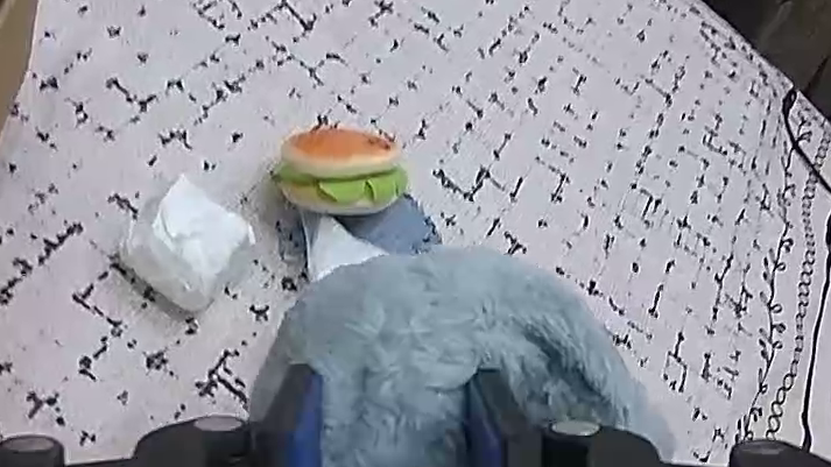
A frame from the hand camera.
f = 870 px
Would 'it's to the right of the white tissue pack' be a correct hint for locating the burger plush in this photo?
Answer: yes
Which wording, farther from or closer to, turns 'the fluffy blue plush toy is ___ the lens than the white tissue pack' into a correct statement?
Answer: closer to
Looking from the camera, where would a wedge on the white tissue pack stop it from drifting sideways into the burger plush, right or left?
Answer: right
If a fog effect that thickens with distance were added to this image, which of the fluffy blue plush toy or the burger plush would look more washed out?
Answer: the burger plush
